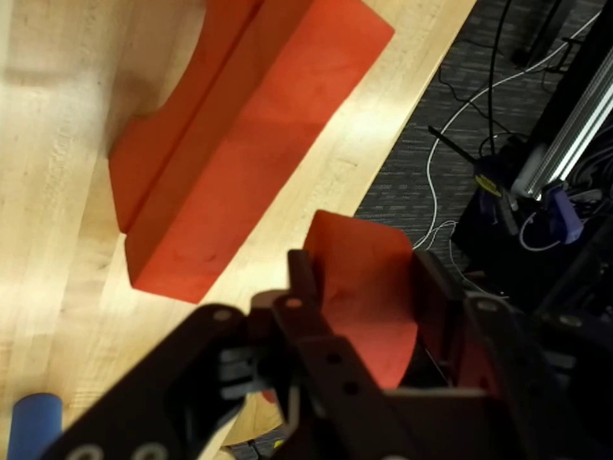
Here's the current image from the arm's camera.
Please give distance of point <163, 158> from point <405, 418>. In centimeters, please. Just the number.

16.6

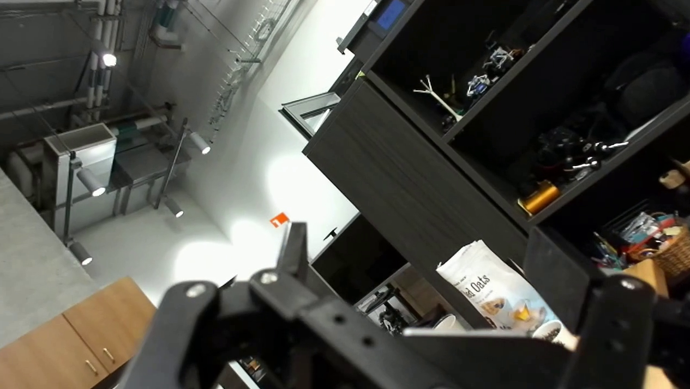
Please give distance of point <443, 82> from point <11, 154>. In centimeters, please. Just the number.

409.2

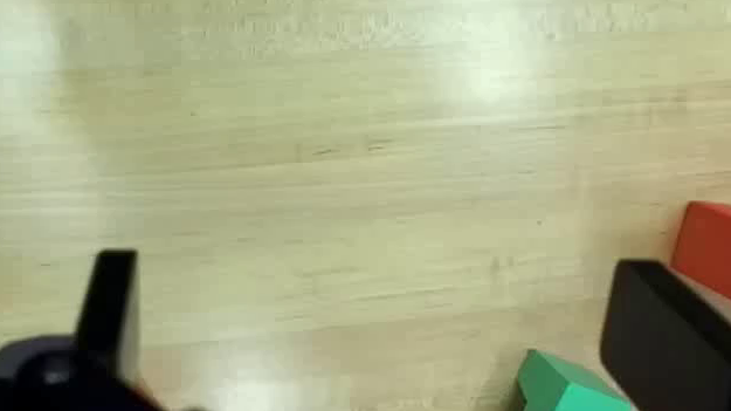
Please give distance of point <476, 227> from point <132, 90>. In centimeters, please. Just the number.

17.3

